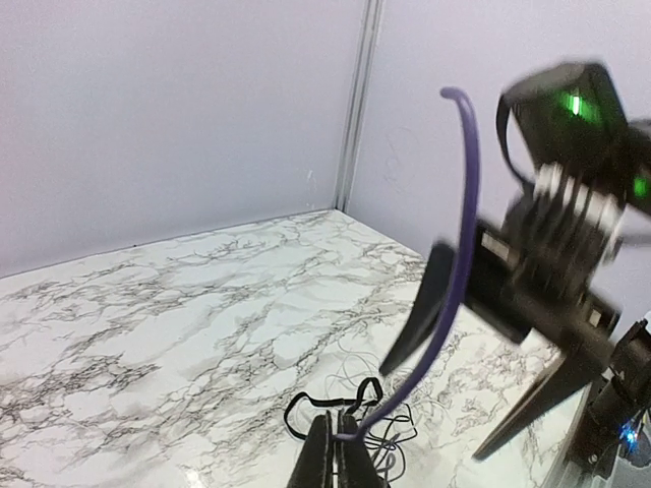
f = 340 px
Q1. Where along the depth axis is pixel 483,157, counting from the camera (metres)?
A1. 0.623 metres

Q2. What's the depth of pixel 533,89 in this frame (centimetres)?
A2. 15.7 centimetres

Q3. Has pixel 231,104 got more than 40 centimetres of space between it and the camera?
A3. yep

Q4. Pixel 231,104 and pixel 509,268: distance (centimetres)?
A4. 62.0 centimetres

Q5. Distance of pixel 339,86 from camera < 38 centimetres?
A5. nope

